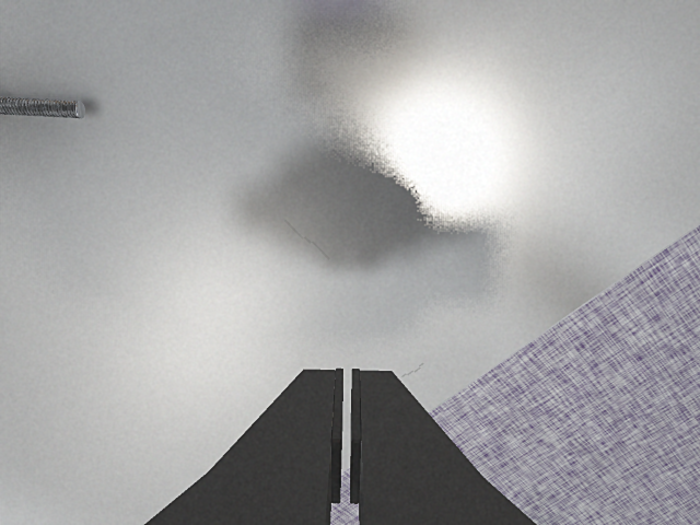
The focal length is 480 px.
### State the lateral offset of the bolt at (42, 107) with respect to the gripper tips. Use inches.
2.7 left

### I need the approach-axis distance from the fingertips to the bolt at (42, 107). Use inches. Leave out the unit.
1.4

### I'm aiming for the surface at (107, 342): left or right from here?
left

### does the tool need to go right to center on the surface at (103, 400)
Nope.

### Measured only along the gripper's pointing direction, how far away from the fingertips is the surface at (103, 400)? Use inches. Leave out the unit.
1.6

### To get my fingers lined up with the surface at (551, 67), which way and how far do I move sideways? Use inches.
1.8 right

